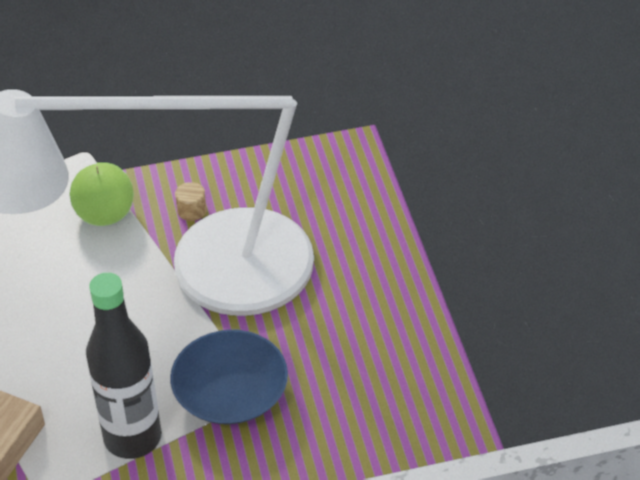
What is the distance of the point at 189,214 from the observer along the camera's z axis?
5.711 ft

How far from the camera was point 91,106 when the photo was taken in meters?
1.48

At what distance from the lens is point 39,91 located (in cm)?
309.2

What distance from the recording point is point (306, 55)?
10.356 feet

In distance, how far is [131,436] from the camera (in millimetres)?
1499

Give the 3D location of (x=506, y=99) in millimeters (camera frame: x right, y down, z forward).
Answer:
(374, -282, 3055)

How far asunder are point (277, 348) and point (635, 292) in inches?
50.14

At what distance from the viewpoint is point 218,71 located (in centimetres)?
312.6

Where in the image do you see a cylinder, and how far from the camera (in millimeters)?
(190, 201), 1728 millimeters

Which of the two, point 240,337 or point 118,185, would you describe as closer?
point 240,337

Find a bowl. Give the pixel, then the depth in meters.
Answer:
[228, 376], 1.590 meters

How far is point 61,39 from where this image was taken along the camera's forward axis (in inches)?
126.10

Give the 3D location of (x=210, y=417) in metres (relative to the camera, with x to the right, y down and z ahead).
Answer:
(-0.111, 0.180, 1.546)

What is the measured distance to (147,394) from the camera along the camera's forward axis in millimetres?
1470

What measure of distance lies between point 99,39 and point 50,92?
185 mm

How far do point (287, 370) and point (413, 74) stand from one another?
5.362 ft

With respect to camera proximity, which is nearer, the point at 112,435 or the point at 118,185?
the point at 112,435

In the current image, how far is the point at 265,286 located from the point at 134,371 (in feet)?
0.86

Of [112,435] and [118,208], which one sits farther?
[118,208]
